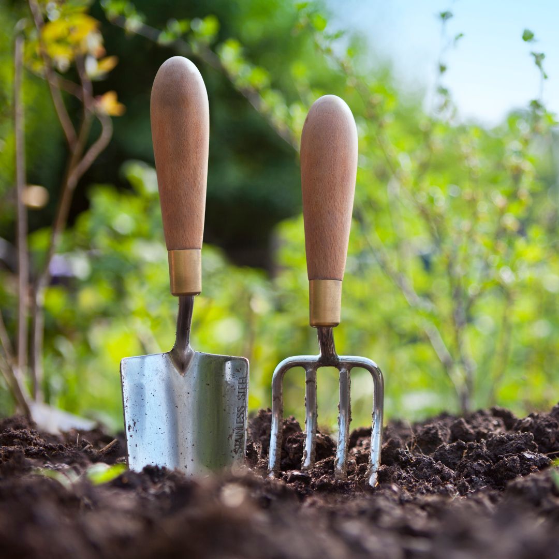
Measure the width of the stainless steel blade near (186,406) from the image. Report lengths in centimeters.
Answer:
7.6
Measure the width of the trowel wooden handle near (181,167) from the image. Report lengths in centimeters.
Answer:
3.0
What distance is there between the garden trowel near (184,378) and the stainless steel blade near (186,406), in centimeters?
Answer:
1.8
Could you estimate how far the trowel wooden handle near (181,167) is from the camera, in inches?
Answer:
21.7
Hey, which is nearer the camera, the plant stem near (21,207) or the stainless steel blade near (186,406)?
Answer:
stainless steel blade
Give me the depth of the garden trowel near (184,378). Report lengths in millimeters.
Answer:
572
